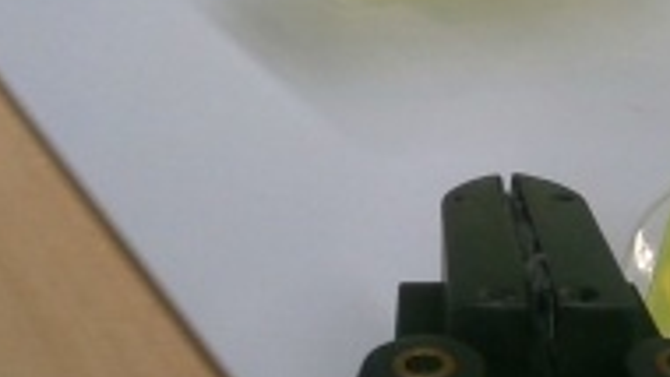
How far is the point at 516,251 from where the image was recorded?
8.8 cm

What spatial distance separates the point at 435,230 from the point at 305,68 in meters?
0.06

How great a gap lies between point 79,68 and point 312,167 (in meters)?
0.09

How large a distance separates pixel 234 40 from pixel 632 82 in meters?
0.11

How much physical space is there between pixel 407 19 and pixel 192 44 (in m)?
0.06

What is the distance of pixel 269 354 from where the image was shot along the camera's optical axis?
0.574 feet

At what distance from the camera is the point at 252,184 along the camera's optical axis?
199mm

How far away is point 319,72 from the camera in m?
0.21

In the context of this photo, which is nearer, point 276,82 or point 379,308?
point 379,308

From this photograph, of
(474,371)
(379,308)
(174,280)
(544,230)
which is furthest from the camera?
(174,280)

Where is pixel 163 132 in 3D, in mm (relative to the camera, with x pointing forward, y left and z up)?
(216, 45, 15)

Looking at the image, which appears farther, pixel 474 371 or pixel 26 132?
pixel 26 132

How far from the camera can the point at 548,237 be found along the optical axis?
9.0cm

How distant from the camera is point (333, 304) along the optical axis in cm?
17.6

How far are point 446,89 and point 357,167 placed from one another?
30 millimetres

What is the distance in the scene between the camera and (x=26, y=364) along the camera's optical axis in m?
0.21

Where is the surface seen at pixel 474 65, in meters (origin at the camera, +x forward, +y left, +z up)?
(0.196, -0.036, 0.032)

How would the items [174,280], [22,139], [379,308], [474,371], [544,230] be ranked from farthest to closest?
1. [22,139]
2. [174,280]
3. [379,308]
4. [544,230]
5. [474,371]

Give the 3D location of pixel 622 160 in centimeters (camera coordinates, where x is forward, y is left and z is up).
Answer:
(17.1, -6.7, 0.7)

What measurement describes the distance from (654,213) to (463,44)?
0.07 m

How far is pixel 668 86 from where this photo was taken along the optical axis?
176 mm

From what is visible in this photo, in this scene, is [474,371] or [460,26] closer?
[474,371]

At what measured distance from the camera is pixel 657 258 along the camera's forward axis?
0.507 feet
